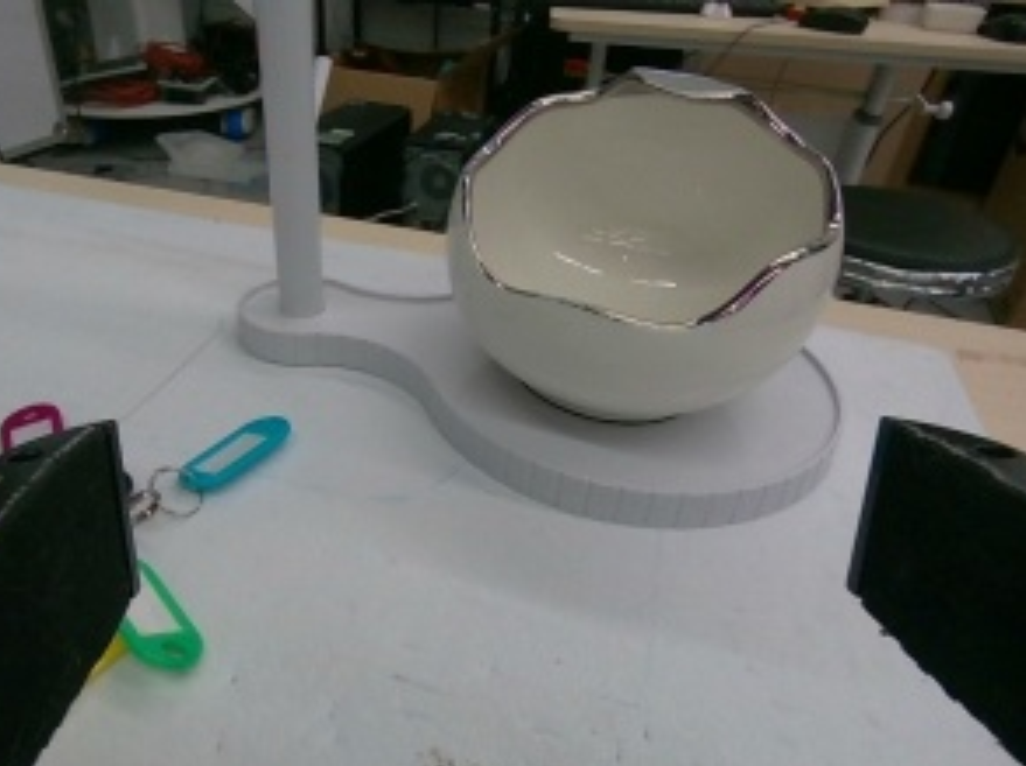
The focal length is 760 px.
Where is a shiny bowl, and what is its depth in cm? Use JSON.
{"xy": [642, 236], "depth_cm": 30.9}
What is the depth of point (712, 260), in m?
0.294
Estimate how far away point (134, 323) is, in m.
0.353
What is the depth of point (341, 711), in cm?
19.5
